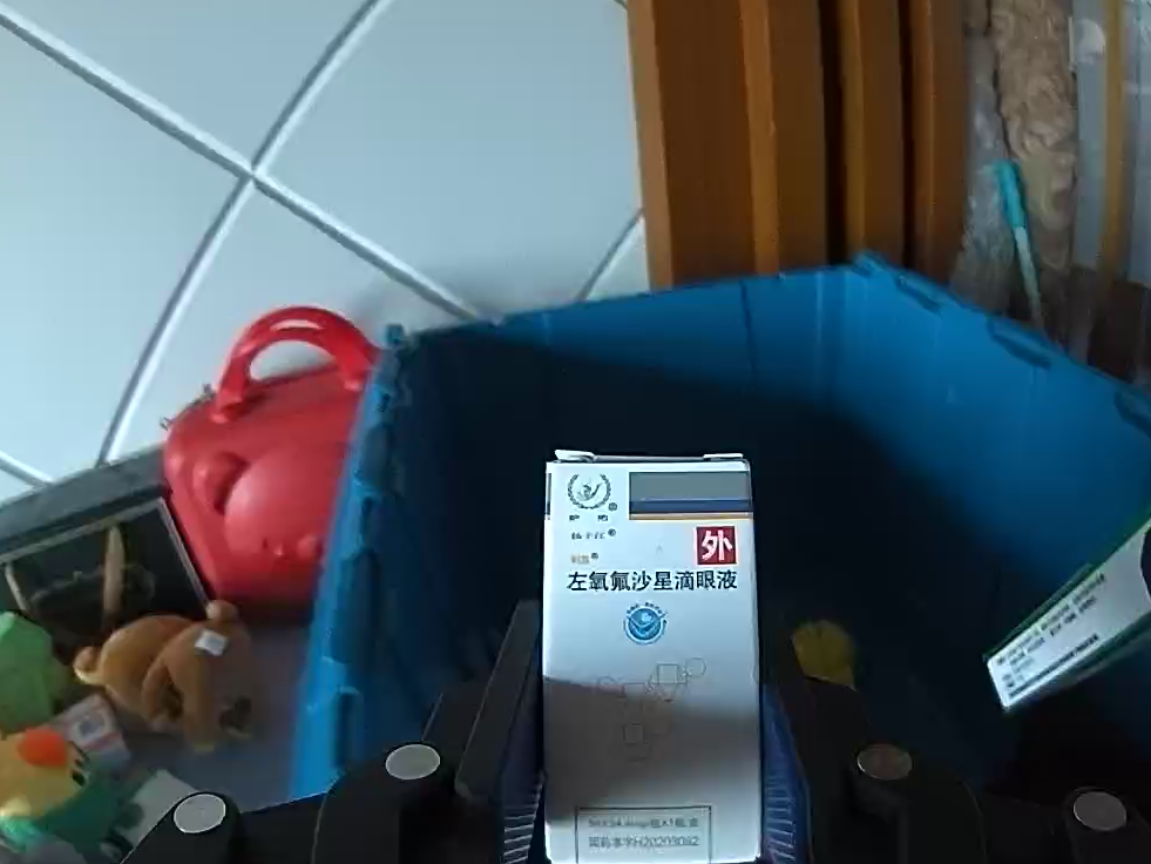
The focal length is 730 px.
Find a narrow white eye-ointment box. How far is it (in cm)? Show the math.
Position in the image: (648, 599)
Edges: (542, 660), (758, 655)
Apparent span = sqrt((758 - 542)^2 + (660 - 655)^2) = 216 px
True span ≈ 3.1 cm
Depth = focal length * true span / apparent span = 730 * 3.1 / 216 = 10.5 cm
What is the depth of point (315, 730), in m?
0.19
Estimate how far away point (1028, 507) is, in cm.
40.9
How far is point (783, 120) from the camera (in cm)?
75.8
